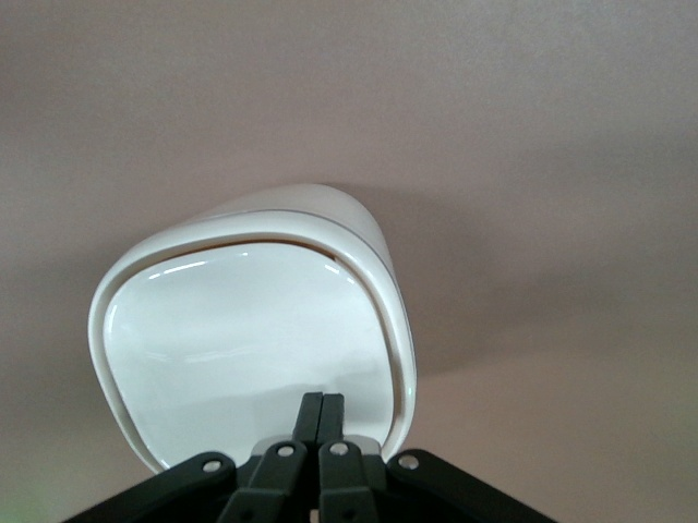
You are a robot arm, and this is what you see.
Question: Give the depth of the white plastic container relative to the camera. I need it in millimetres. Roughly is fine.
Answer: ~148 mm.

